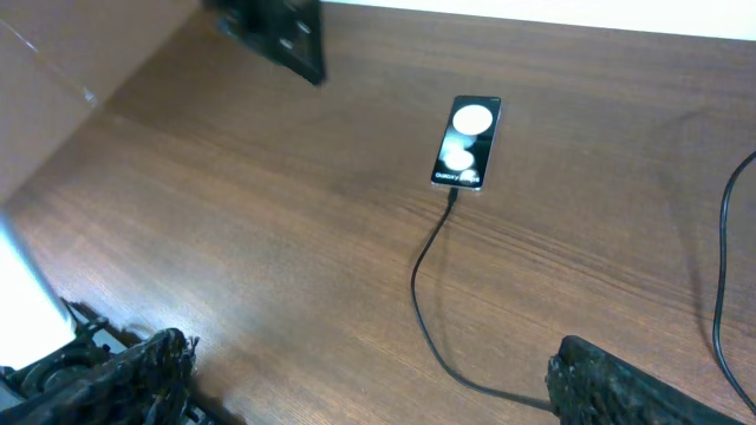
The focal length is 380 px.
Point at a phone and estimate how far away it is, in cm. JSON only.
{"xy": [463, 155], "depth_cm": 54.0}
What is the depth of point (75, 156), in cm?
77.5
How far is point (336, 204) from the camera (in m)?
0.56
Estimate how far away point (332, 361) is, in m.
0.45
